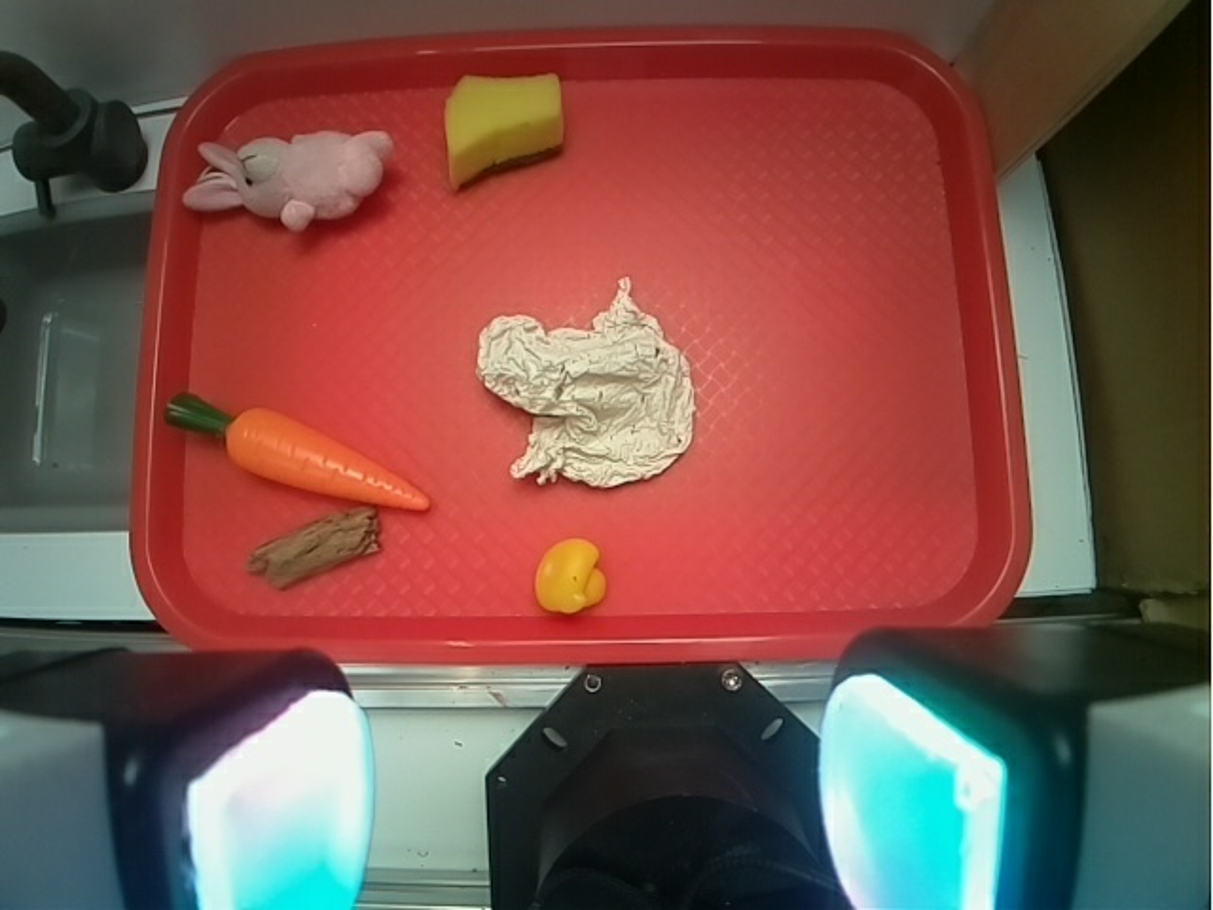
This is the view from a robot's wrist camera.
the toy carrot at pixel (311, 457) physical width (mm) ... 28
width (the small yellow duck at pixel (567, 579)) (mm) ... 30
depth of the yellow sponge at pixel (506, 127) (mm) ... 283
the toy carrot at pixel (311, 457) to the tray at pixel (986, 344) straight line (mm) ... 313
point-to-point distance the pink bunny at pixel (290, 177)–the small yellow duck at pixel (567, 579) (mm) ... 225
